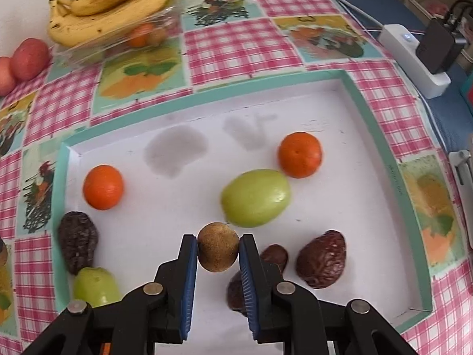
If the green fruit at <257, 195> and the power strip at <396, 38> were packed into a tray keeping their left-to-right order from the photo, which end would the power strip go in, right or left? right
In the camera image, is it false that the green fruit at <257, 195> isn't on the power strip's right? no
